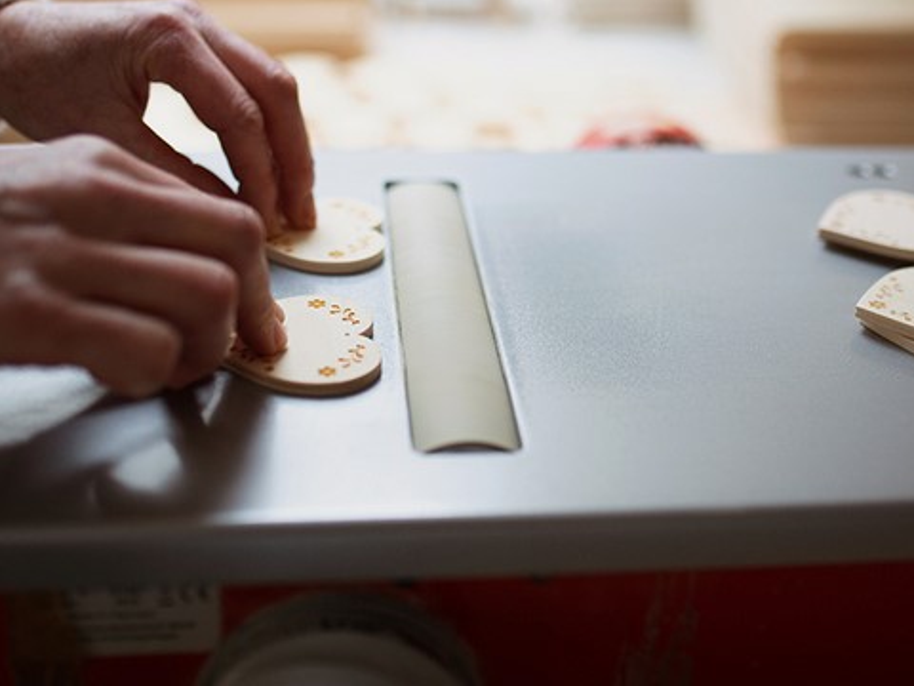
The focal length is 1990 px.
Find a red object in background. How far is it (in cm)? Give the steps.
Position in the image: (636, 134)
Edges: (579, 138), (694, 134)
Apparent size = sqrt((694 - 579)**2 + (138 - 134)**2) = 115 px
Actual size ~ 7.0 cm
Depth = focal length * actual size / apparent size = 1990 * 7.0 / 115 = 121.1 cm
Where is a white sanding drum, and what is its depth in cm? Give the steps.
Position in the image: (444, 324)
Edges: (416, 181), (471, 446)
Apparent size = sqrt((471 - 416)**2 + (446 - 181)**2) = 271 px
Actual size ~ 12.5 cm
Depth = focal length * actual size / apparent size = 1990 * 12.5 / 271 = 91.8 cm
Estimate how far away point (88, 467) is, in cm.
83.6
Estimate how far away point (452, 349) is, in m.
0.90
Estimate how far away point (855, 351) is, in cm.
92.6
